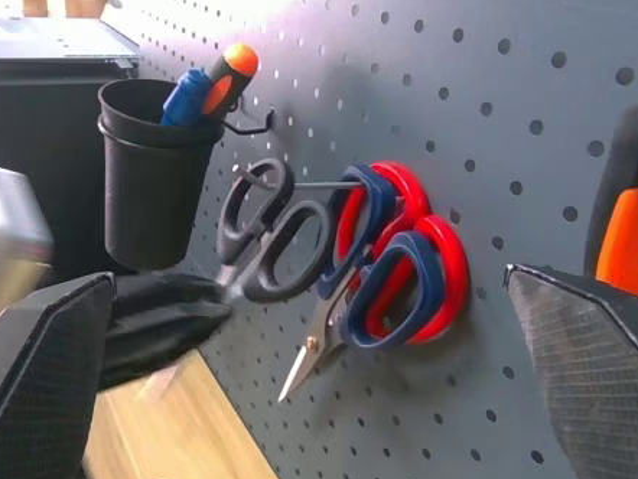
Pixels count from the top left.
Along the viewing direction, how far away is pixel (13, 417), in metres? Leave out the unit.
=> 0.064
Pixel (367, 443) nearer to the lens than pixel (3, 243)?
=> nope
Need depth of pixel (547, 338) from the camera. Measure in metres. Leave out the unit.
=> 0.099
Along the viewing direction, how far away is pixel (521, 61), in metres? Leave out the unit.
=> 0.242
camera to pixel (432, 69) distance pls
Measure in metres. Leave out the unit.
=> 0.282
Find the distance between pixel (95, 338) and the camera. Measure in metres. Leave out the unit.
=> 0.095
